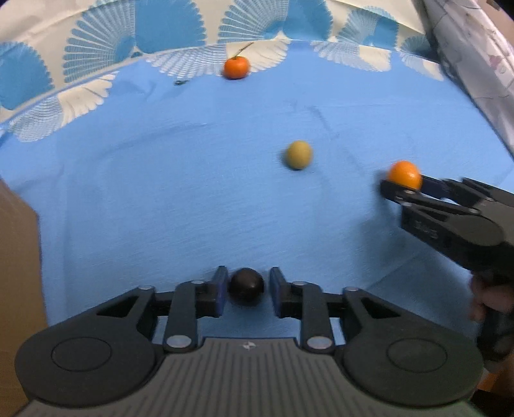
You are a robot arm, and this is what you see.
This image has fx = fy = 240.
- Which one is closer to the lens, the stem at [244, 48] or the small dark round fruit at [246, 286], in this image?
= small dark round fruit
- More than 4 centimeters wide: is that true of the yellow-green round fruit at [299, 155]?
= no
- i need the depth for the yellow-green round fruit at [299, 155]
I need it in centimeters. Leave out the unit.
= 21.8
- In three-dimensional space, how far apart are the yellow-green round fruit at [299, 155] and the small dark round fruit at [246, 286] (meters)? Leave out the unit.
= 0.132
